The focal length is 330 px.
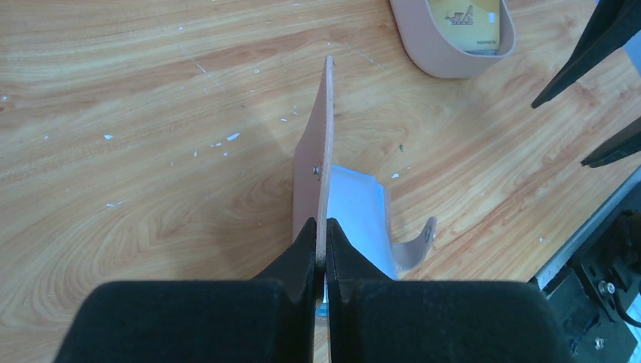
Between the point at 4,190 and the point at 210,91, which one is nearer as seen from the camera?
the point at 4,190

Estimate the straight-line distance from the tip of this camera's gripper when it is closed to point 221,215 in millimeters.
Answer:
81

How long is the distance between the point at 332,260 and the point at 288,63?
0.19 m

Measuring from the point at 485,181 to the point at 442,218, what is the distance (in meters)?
0.07

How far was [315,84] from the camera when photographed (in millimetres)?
250

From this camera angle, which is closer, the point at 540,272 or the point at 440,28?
the point at 440,28

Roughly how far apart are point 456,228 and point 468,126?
10.0 cm

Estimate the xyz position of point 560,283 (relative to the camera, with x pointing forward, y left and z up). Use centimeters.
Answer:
(30.1, -21.9, -9.2)

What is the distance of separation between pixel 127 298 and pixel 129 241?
0.555 ft

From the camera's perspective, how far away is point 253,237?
20.4cm

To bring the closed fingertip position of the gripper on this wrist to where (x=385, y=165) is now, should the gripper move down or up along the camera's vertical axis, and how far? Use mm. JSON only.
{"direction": "up", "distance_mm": 34}

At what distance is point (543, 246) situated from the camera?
0.994ft

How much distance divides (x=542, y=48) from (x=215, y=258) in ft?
1.43

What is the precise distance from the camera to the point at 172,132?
200 mm

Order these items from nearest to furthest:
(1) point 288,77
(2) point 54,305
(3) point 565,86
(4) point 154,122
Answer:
(3) point 565,86 → (2) point 54,305 → (4) point 154,122 → (1) point 288,77

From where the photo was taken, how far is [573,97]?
1.277 ft

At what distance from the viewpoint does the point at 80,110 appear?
18.4 cm

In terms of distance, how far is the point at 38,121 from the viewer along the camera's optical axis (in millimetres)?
175

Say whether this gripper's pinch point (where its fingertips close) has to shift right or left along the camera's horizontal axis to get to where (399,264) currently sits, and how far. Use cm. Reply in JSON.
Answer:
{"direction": "right", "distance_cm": 5.3}

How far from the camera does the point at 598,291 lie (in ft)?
1.00

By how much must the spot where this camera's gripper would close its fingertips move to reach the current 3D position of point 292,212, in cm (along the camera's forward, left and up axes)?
(6.6, 2.1, 0.0)

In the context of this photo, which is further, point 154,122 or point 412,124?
point 412,124

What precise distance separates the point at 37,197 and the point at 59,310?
0.06 meters

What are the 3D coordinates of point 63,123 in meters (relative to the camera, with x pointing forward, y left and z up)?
(0.179, 0.146, 0.034)

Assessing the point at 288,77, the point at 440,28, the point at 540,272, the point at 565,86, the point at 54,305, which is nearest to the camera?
the point at 565,86

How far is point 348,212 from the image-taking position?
0.21 meters

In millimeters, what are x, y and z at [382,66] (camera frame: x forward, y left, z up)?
(281, -48, 102)
